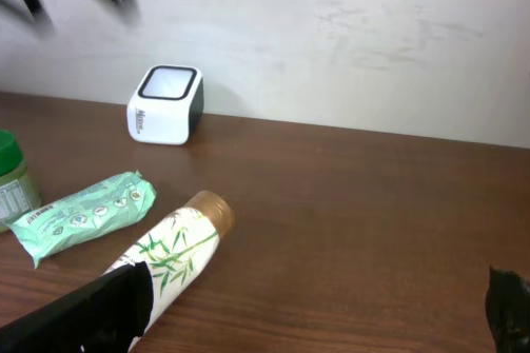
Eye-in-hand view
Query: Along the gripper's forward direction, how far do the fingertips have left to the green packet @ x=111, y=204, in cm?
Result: 21.2 cm
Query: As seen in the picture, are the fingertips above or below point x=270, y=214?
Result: below
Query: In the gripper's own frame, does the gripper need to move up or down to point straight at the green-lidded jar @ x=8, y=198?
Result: down
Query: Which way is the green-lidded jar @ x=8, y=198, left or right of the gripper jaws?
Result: left
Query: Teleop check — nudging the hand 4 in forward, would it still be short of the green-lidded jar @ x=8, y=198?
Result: yep
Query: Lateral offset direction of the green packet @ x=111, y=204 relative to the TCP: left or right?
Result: left
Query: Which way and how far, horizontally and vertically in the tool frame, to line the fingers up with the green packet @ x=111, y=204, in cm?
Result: left 19.7 cm; down 10.5 cm
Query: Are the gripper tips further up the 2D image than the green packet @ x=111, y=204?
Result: nope
